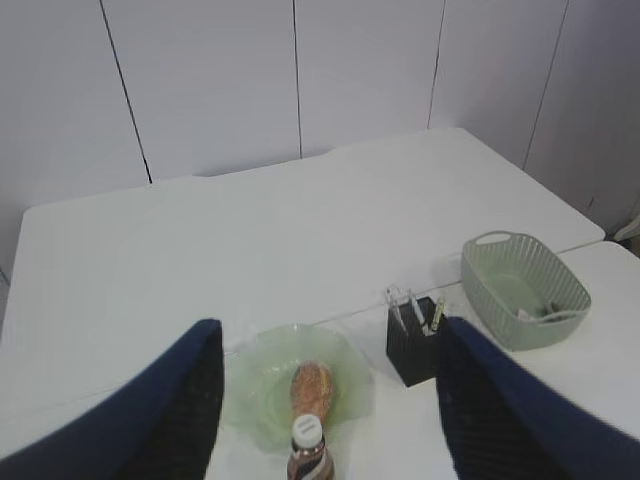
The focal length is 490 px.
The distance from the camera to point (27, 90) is 41 inches.
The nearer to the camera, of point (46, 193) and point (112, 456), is point (112, 456).
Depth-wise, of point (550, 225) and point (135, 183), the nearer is point (550, 225).
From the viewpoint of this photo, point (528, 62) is 56 inches away.
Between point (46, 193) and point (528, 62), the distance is 52 inches.
